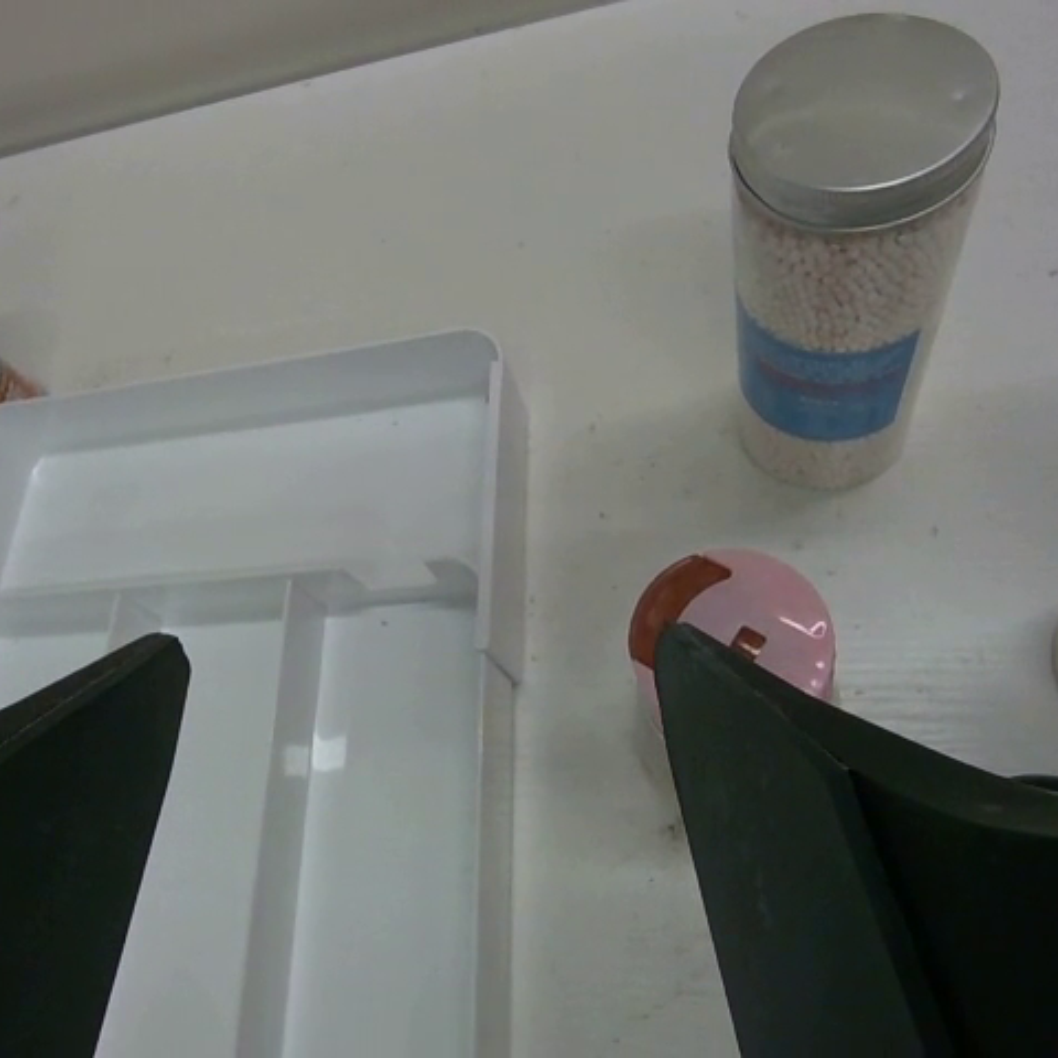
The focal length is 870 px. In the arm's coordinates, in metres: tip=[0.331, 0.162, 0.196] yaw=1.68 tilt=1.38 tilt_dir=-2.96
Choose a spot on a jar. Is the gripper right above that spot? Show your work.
Jar: at (867, 115)
Where the gripper would land: (602, 825)
Offset right in the image ≈ 0.101 m
Offset up in the image ≈ 0.126 m
Image right, in the arm's axes = (cos(yaw), sin(yaw)) = (cos(1.68), sin(1.68)) = (-0.109, 0.994)
Image up, in the arm's axes = (-sin(yaw), cos(yaw)) = (-0.994, -0.109)
Move = offset right · image right + offset up · image up = 0.101 · (-0.109, 0.994) + 0.126 · (-0.994, -0.109) = (-0.136, 0.087) m
Target = tip + move = (0.331, 0.162) + (-0.136, 0.087) = (0.195, 0.249) m
Length of the move = √((-0.136)² + 0.087²) = 0.161 m
Lined up (within 0.02 m)? 0.161 ≥ 0.02, so no
